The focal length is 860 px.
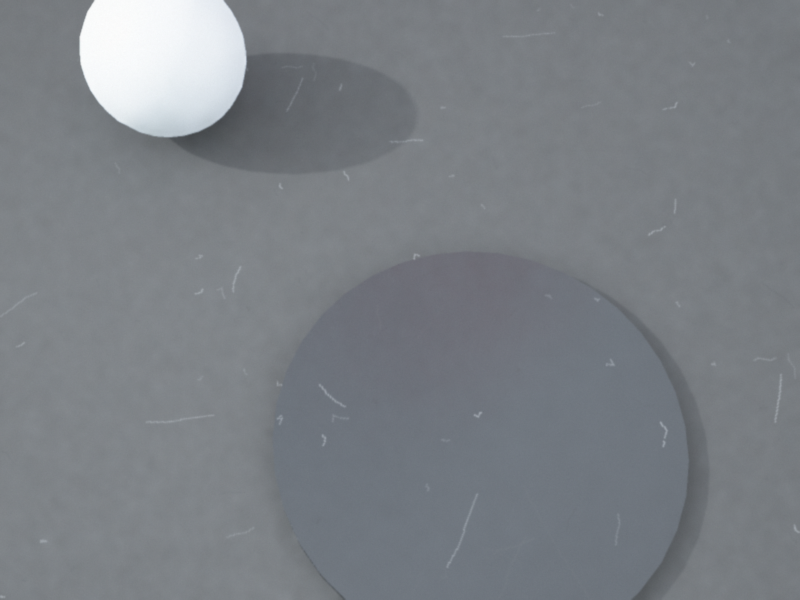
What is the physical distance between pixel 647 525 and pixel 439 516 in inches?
1.87

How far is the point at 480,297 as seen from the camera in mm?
221

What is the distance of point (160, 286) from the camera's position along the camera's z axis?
224 millimetres

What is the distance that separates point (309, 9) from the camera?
269 millimetres

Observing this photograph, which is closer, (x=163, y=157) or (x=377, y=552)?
(x=377, y=552)

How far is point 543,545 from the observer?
19.3cm

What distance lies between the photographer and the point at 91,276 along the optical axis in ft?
0.737

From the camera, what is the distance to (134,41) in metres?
0.210

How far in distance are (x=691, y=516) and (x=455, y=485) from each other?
0.056m

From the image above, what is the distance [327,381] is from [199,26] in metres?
0.094

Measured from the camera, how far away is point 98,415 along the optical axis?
0.682ft

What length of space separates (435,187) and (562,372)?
64 mm

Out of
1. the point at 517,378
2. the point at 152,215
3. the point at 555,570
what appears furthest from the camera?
the point at 152,215

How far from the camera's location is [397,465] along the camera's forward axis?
20.0 centimetres

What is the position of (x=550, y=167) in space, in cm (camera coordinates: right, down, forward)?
(4.3, -3.8, 24.5)

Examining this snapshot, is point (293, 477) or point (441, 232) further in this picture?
point (441, 232)

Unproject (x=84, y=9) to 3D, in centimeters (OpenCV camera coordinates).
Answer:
(-9.8, -9.0, 26.6)
